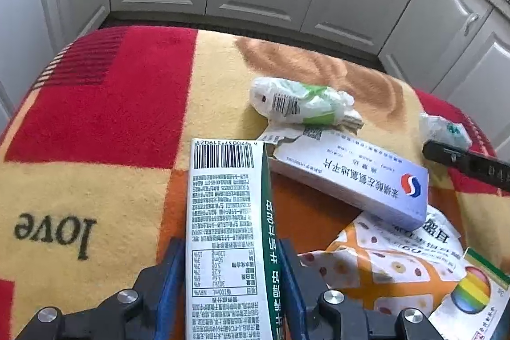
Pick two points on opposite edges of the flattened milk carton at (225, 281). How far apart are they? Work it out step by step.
Actual size ≈ 3.6 cm
Endpoints: (184, 283), (279, 279)
Apparent size = √((279 - 184)² + (283 - 279)²) = 95 px
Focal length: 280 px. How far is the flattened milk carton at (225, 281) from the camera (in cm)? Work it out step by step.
Depth = focal length · actual size / apparent size = 280 · 3.6 / 95 = 10.6 cm
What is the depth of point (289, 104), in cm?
16.2
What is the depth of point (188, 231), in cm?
10.7
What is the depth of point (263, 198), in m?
0.115
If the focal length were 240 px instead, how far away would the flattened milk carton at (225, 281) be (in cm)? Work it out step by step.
Depth = focal length · actual size / apparent size = 240 · 3.6 / 95 = 9.1 cm
